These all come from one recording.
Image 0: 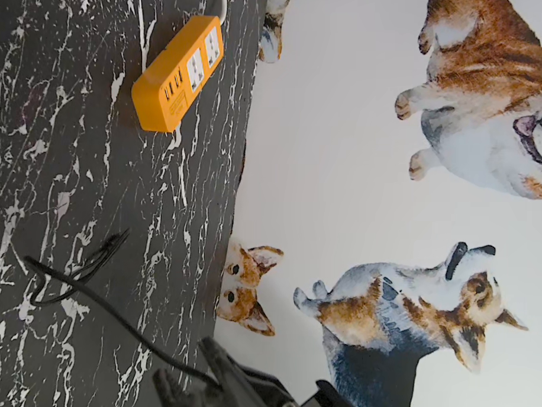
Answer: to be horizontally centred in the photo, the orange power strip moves right.
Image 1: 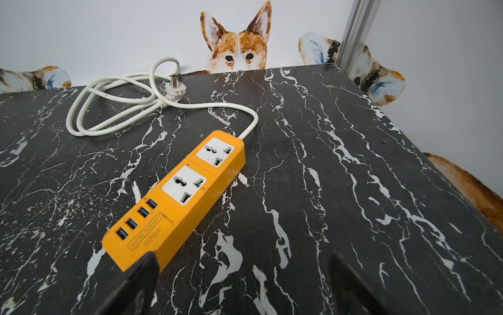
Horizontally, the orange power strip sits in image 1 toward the left.
